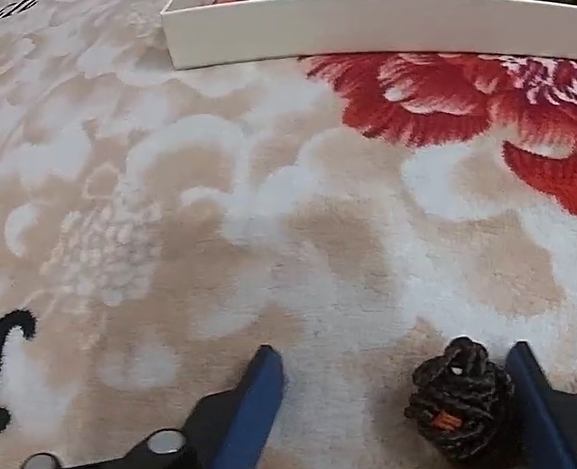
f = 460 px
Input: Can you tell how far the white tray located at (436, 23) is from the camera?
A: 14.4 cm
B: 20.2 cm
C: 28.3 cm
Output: B
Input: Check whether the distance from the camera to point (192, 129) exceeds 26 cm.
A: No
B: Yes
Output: A
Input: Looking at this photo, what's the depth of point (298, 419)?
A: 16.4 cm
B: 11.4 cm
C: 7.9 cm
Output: B
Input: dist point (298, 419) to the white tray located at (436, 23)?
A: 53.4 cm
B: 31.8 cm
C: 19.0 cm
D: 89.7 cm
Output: C
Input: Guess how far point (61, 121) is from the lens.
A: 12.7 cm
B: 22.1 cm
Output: B
